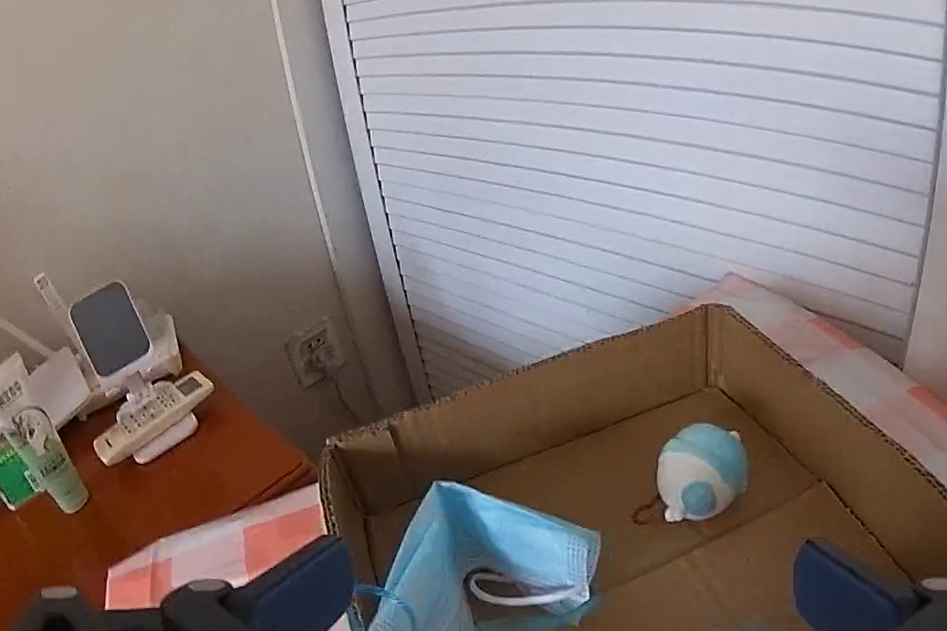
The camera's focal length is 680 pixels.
From the camera's view, which side of the blue face mask should I push, right or left, to slide it away from the round blue-white toy?
right
Pushed sideways the short way to the frame's border, which border does the round blue-white toy hit, left or right?
right
